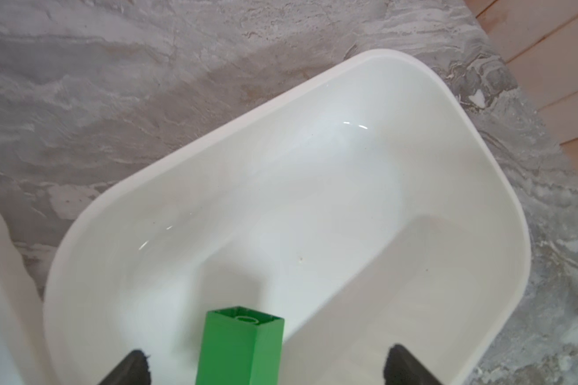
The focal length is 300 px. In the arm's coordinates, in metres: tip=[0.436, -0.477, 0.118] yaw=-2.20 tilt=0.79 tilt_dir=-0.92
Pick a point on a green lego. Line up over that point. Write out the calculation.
Green lego: pixel (238, 364)
Spot straight below the gripper: (230, 338)
Offset right in the picture ≈ 0.003 m
Offset up in the picture ≈ -0.010 m
Picture right, in the arm's axes = (cos(yaw), sin(yaw)) = (cos(-2.20), sin(-2.20)) = (-0.589, -0.808)
Picture up, in the arm's axes = (-sin(yaw), cos(yaw)) = (0.808, -0.589)
Move = offset right × picture right + offset up × picture up = 0.003 × (-0.589, -0.808) + (-0.010) × (0.808, -0.589) = (-0.010, 0.003) m
Goal = tip + move = (0.436, -0.477) + (-0.010, 0.003) = (0.426, -0.474) m
Distance to move = √((-0.010)² + 0.003²) = 0.010 m
Lined up before the move (within 0.02 m)? 0.010 < 0.02, so yes
